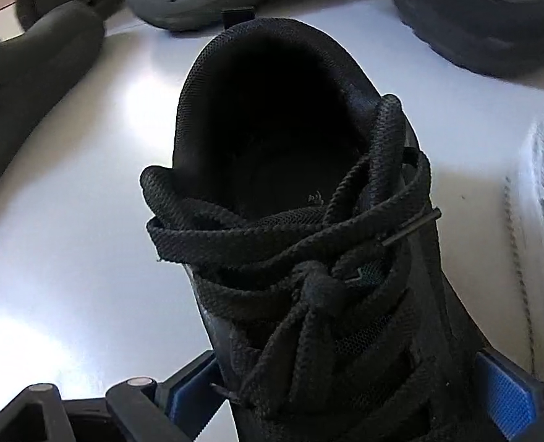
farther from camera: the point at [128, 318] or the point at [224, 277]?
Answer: point at [128, 318]
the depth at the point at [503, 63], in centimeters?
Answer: 27.9
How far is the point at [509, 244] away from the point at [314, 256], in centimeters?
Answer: 16.0
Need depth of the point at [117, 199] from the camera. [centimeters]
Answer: 30.3
